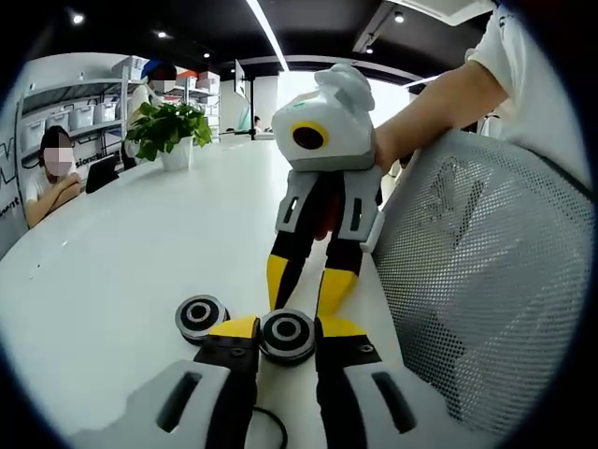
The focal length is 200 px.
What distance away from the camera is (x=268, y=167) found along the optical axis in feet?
2.068

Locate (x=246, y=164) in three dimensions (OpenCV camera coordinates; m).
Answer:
(-0.180, -0.233, 0.689)

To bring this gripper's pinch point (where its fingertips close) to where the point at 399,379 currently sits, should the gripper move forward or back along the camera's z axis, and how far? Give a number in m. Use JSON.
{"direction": "back", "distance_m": 0.067}

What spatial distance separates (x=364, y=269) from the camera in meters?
0.206

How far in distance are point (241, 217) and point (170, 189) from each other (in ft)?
0.978

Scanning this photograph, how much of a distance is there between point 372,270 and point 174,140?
73.9 centimetres

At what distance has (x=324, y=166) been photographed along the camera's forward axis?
15.8cm

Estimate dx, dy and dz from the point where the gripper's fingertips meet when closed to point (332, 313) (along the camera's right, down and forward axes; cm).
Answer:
(2.2, 0.1, 1.0)

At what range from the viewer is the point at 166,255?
0.690ft

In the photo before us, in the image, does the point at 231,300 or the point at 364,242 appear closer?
the point at 364,242

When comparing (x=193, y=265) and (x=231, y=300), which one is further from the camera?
(x=193, y=265)

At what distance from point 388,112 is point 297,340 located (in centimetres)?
631.9

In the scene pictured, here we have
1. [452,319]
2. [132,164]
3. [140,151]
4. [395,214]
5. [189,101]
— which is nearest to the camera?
[452,319]

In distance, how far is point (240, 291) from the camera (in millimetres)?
174

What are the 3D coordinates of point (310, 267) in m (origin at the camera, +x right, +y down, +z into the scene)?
(0.017, 0.043, 0.209)

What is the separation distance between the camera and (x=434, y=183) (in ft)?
0.597

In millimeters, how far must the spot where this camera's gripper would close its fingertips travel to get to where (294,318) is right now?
16

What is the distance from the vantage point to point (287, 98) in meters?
4.760

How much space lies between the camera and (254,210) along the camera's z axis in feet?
1.082

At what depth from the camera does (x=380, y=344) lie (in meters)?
0.125

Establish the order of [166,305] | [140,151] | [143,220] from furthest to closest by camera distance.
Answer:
[140,151] → [143,220] → [166,305]

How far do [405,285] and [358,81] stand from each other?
0.636 feet

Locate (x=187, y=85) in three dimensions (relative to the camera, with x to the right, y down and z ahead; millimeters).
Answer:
(-1915, -2523, 2445)

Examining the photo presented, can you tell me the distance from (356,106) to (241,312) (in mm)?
186

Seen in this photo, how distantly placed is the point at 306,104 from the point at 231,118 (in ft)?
19.632

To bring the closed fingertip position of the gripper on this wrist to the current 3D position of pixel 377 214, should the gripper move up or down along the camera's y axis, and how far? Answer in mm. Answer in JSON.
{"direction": "up", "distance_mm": 68}
